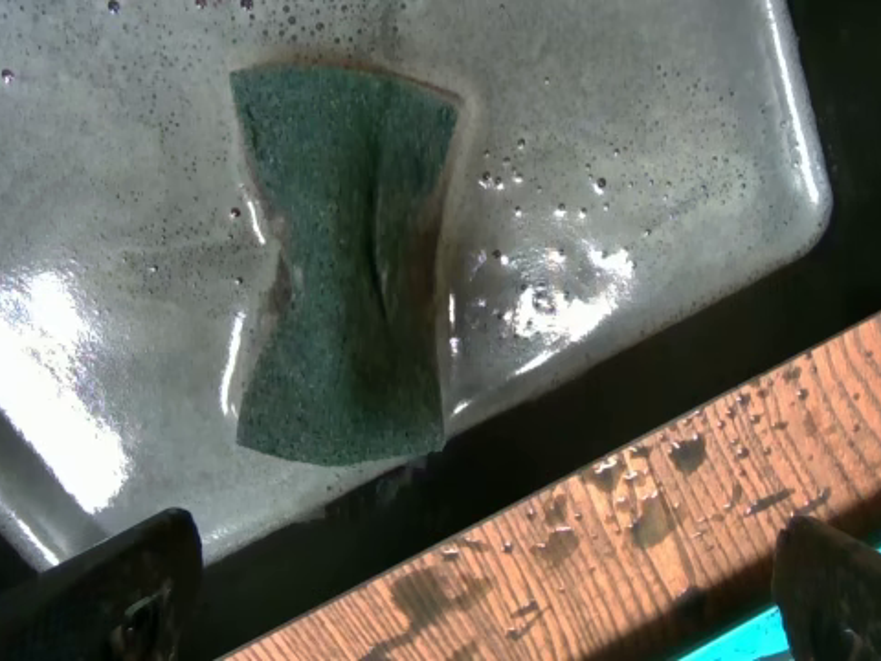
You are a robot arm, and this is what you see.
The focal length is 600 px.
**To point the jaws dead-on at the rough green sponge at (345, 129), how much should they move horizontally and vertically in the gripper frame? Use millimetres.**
left: 29 millimetres; up: 55 millimetres

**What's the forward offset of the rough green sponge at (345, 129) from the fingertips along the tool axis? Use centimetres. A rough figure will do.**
6 centimetres

